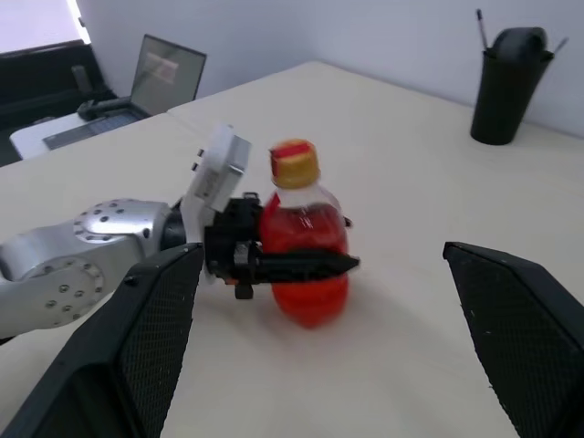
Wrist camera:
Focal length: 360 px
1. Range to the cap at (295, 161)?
21.6cm.
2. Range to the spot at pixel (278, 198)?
24.2cm.
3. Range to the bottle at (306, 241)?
24.0cm.
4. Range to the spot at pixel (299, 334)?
29.2cm.
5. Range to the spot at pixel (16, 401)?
27.2cm.
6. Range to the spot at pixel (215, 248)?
24.9cm.
